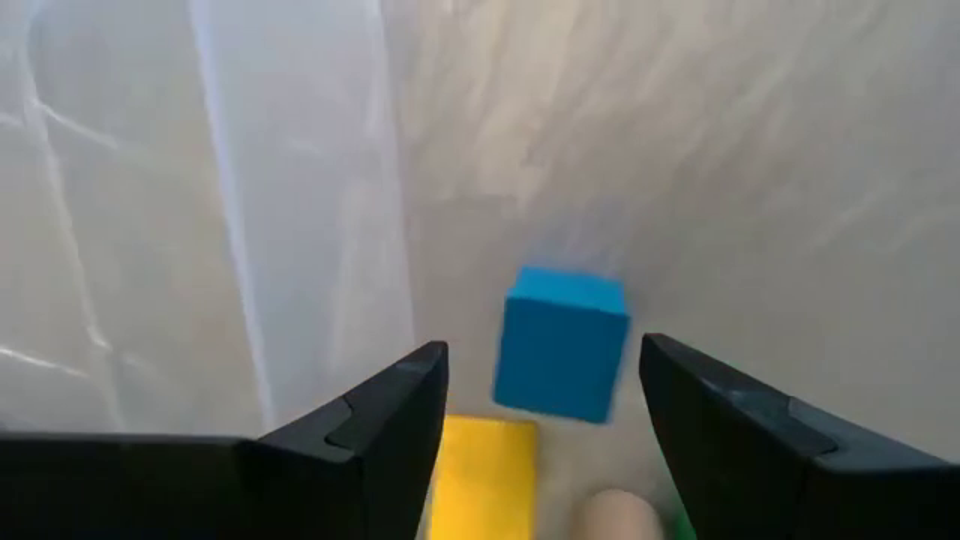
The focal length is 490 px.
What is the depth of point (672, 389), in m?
0.089
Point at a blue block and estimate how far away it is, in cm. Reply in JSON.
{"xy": [564, 314], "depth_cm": 11.8}
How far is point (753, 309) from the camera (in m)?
0.140
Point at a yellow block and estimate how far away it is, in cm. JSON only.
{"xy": [485, 485], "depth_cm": 14.9}
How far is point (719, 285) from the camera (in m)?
0.139
